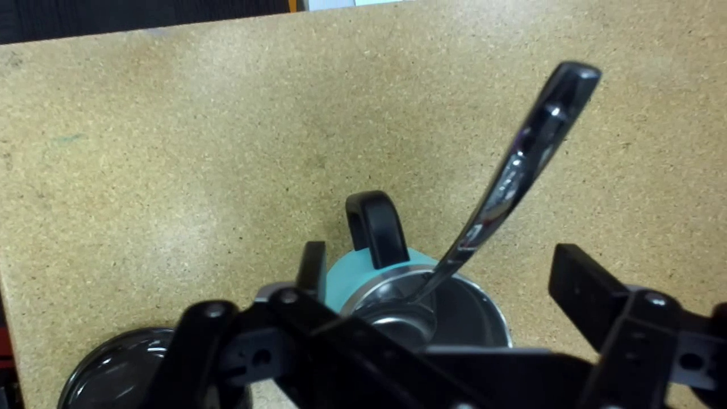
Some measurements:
the metal spoon at (514, 170) distance to camera: 133 mm.
farther item, point (700, 36) vs point (27, 96): Point (700, 36).
point (643, 207) distance from viewpoint: 334 mm.
point (531, 247) camera distance: 319 mm.
greater camera distance (point (214, 355), point (183, 92)): Point (183, 92).
point (485, 125) camera depth: 310 mm.
